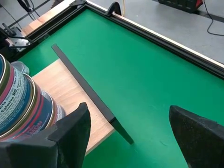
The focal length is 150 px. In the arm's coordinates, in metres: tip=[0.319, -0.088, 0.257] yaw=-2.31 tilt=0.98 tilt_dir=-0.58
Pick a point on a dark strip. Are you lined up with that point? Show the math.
Dark strip: at (88, 91)
Going straight down, the gripper lands at: (150, 161)
Offset right in the picture ≈ -0.074 m
Offset up in the picture ≈ 0.073 m
Picture right, in the arm's axes = (cos(yaw), sin(yaw)) = (cos(-2.31), sin(-2.31)) = (-0.674, -0.739)
Picture up, in the arm's axes = (-sin(yaw), cos(yaw)) = (0.739, -0.674)
Move = offset right × picture right + offset up × picture up = -0.074 × (-0.674, -0.739) + 0.073 × (0.739, -0.674) = (0.104, 0.005) m
Target = tip + move = (0.319, -0.088) + (0.104, 0.005) = (0.423, -0.083) m
Distance to move = √(0.104² + 0.005²) = 0.104 m
Lined up (within 0.02 m)? 0.104 ≥ 0.02, so no
